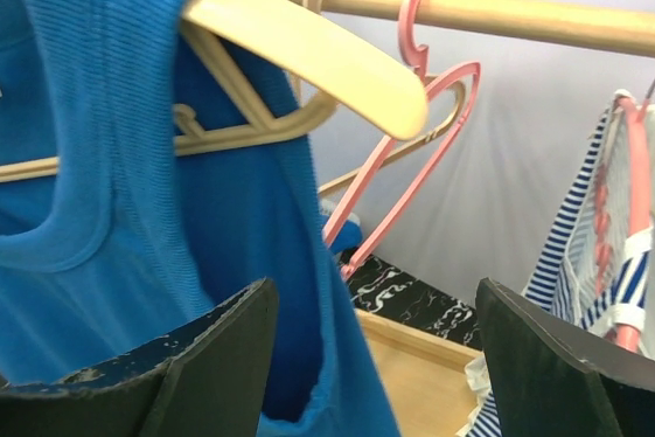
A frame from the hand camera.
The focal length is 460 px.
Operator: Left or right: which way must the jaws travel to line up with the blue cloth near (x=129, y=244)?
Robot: left
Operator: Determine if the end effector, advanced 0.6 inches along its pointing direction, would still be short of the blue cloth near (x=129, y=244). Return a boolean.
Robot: true
